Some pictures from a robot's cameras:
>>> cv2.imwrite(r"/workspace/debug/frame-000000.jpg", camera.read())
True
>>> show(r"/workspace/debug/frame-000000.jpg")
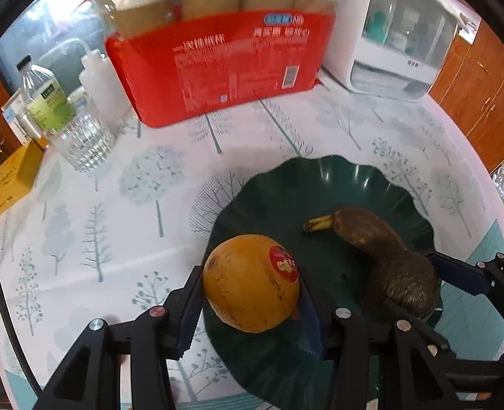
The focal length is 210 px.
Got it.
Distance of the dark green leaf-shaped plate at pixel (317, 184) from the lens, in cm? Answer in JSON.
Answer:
{"answer_cm": 20.3}
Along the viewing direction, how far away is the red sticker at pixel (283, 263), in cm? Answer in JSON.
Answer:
{"answer_cm": 9.6}
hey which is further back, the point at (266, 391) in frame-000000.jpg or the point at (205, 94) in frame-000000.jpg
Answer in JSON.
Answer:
{"answer": "point at (205, 94) in frame-000000.jpg"}
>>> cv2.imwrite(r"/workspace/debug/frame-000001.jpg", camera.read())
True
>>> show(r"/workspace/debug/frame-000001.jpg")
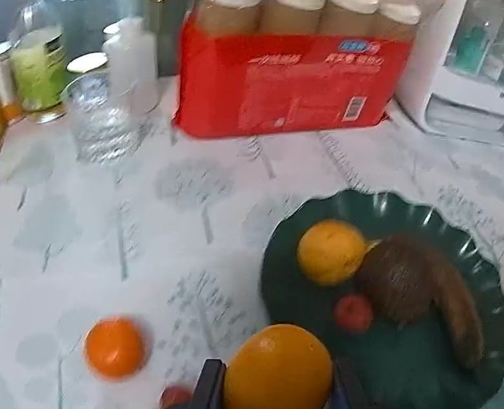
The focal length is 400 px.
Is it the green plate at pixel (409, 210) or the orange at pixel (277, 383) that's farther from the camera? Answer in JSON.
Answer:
{"answer": "green plate"}
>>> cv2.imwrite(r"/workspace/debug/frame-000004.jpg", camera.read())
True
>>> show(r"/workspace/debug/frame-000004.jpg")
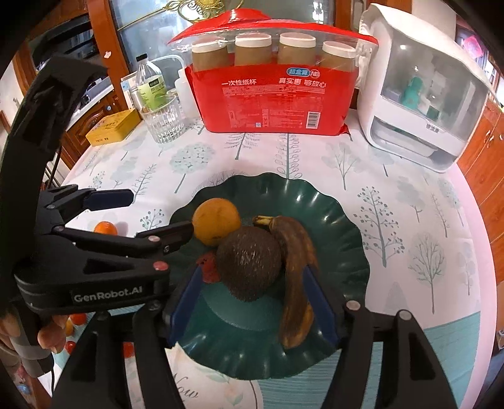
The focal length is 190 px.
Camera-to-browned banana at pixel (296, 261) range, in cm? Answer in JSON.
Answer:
{"answer_cm": 17.7}
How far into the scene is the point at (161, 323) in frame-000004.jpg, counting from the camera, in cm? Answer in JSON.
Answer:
{"answer_cm": 6.6}
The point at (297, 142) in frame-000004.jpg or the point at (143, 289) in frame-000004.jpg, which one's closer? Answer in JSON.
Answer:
{"answer": "point at (143, 289) in frame-000004.jpg"}
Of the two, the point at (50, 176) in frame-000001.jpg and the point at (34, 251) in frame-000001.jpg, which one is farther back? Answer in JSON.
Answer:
{"answer": "point at (50, 176) in frame-000001.jpg"}
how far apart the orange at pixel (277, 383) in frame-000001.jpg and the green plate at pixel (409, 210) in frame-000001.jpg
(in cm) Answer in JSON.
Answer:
{"answer_cm": 33.6}
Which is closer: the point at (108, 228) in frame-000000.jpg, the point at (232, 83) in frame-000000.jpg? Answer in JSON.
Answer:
{"answer": "point at (108, 228) in frame-000000.jpg"}
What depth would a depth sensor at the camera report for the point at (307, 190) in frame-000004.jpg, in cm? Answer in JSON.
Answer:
{"answer_cm": 23.7}
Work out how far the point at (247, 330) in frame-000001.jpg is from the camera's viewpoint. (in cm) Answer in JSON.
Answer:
{"answer_cm": 30.5}
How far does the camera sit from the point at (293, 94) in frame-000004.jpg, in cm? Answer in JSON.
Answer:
{"answer_cm": 26.1}
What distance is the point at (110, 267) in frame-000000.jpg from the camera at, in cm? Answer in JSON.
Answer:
{"answer_cm": 17.5}
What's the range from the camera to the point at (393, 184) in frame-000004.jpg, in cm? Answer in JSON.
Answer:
{"answer_cm": 26.5}
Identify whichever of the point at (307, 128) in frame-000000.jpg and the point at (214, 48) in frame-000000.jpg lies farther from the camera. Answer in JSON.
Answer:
{"answer": "point at (307, 128) in frame-000000.jpg"}
